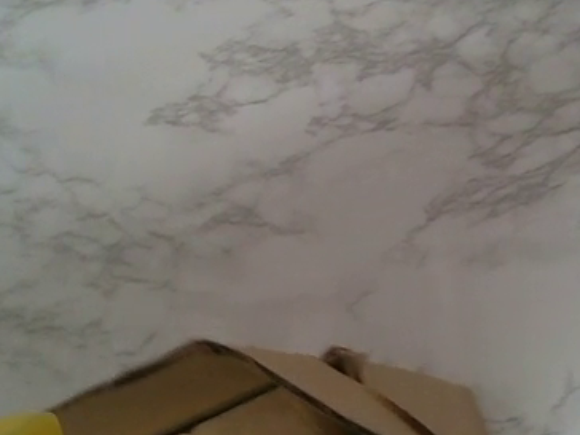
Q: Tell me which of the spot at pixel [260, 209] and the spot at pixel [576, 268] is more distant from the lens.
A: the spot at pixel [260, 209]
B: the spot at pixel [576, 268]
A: A
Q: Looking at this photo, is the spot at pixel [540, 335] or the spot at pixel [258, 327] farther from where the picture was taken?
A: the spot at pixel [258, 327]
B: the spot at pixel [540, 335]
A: A
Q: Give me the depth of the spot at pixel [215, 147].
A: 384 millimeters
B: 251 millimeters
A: A
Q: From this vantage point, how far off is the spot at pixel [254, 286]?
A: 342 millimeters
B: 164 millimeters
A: A
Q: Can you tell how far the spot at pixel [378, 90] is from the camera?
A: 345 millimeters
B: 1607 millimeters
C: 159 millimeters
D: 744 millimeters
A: A
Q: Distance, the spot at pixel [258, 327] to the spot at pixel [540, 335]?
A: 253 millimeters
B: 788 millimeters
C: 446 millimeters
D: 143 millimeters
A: D
